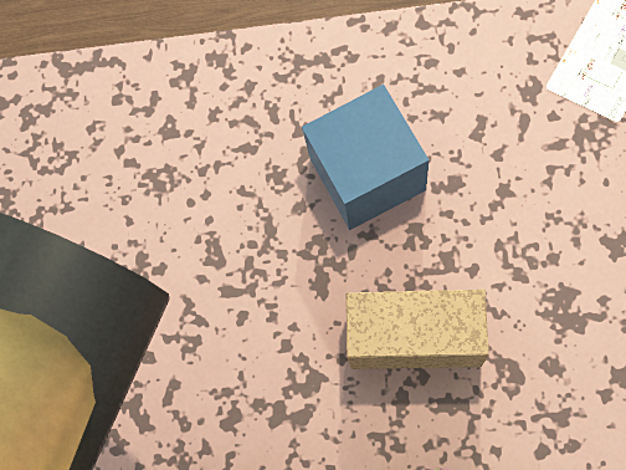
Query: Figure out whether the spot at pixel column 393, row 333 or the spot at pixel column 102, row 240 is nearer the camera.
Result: spot at pixel column 393, row 333
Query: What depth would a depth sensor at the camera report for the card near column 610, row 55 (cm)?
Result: 63.8
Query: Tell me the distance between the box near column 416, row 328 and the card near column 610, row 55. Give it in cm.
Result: 24.6
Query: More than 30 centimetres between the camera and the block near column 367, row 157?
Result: Yes
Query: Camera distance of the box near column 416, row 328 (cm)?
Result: 54.5
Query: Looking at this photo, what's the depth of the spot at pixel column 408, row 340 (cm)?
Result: 54.4
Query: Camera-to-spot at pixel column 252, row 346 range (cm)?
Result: 60.5
